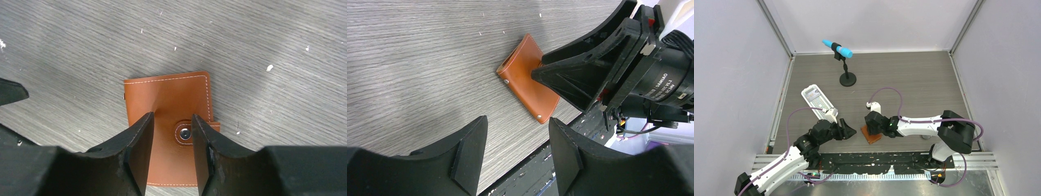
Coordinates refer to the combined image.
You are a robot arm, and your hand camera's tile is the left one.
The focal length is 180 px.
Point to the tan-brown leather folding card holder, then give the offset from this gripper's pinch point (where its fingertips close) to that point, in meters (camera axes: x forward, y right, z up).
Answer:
[168, 96], offset (0.003, -0.003, 0.019)

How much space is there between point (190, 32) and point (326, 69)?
112 mm

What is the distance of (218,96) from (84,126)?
0.147m

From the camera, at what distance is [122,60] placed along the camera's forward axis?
16.9 cm

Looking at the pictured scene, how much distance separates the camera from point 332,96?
0.139 m

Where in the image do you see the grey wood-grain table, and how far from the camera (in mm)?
(82, 40), 174 mm

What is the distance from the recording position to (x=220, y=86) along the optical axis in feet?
0.510

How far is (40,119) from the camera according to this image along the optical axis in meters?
0.206

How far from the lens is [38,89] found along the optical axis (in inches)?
7.79

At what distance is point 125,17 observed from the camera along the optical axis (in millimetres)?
160

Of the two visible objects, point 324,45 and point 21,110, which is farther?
point 21,110

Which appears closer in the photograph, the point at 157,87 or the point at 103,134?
the point at 157,87

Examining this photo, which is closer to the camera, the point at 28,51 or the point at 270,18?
the point at 270,18

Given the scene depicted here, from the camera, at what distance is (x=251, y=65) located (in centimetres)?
14.7

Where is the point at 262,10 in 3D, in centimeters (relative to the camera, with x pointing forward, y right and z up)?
(13.7, 6.9, 6.9)

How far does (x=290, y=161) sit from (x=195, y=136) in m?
0.086

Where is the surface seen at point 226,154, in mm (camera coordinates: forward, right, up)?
(66, 19, -21)

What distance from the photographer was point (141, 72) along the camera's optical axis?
0.168 metres

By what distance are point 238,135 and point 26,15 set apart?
24.4cm
